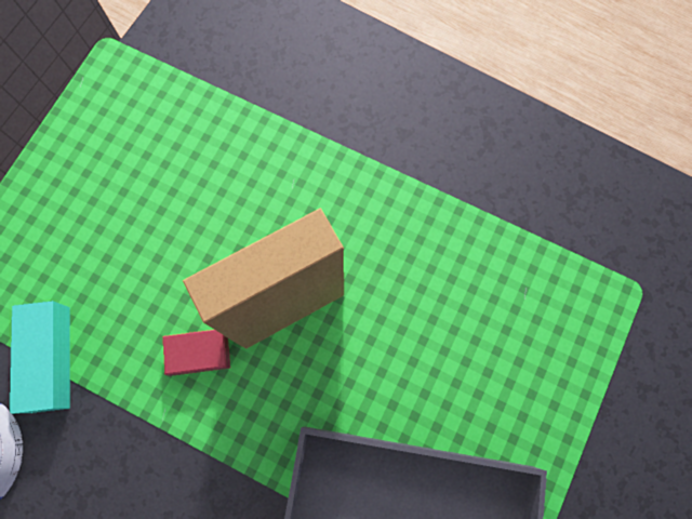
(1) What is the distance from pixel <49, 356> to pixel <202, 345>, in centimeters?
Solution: 10.6
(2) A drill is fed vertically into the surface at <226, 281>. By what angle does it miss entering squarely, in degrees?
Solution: 0
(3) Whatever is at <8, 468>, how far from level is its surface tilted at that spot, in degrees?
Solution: 90
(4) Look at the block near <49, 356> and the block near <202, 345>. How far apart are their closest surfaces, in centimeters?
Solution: 7.4
